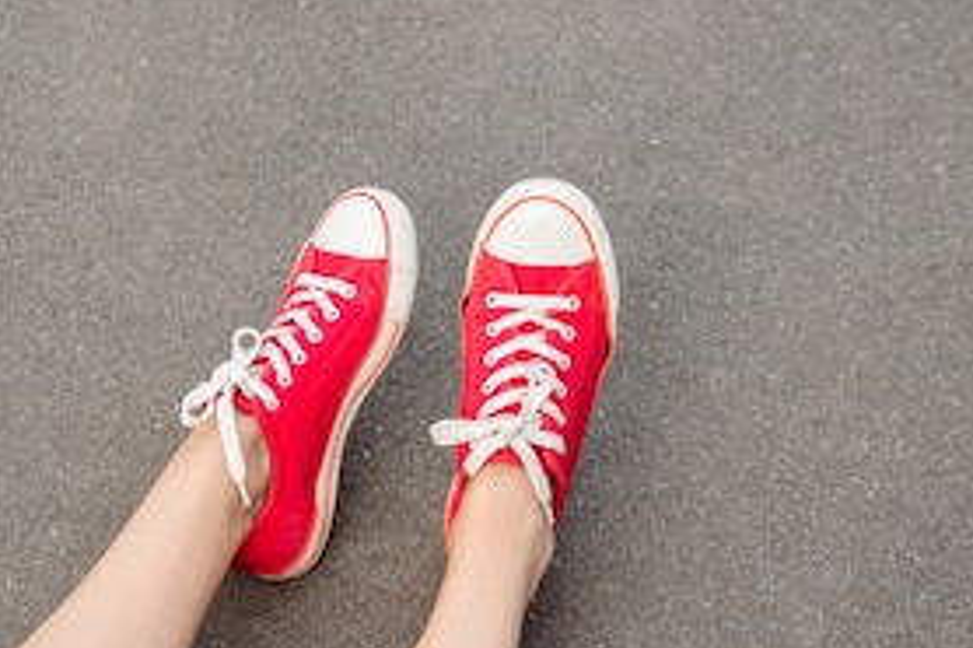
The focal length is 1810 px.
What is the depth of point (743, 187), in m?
1.122
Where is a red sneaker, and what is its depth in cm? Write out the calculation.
Pixel: (313, 373)
Edges: (246, 569), (376, 190)
Span in pixels = sqrt((376 - 246)^2 + (569 - 190)^2) = 401 px
Real span: about 23.0 cm
Depth = focal length * real span / span in pixels = 1810 * 23.0 / 401 = 103.8 cm
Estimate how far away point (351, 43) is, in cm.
118.5
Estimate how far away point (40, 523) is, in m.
1.090
